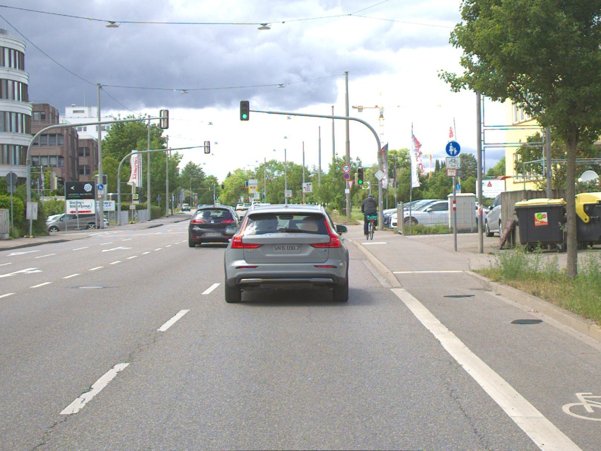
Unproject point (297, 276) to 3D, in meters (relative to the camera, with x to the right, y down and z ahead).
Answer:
(-0.04, 0.71, 17.87)

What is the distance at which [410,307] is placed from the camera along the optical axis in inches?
714

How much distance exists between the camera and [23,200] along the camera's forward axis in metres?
62.5

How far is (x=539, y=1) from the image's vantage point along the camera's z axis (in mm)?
20040

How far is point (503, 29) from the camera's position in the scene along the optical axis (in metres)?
20.9

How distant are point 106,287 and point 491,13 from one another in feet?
27.0

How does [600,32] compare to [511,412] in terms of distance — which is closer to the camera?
[511,412]

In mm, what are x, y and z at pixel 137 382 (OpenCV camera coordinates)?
(-1343, 1283, 10643)

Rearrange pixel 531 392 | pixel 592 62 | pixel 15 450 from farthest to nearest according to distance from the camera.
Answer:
pixel 592 62 > pixel 531 392 > pixel 15 450

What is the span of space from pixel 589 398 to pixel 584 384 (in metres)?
0.79

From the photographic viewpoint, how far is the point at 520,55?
2065 cm

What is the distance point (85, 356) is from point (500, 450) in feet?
18.8

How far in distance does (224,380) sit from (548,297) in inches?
355

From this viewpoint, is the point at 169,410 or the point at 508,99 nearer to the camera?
the point at 169,410

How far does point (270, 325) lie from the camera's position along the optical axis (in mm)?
15593

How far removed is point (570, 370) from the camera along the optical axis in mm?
11592

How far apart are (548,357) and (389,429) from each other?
14.2 feet

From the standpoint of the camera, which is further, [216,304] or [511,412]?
[216,304]

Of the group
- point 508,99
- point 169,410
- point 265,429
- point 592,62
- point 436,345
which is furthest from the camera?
point 508,99

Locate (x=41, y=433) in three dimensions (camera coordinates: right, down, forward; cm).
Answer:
(-166, 132, 829)

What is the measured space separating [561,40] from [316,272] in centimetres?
572

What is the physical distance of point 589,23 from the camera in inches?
814

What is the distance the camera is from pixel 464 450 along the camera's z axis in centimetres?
777
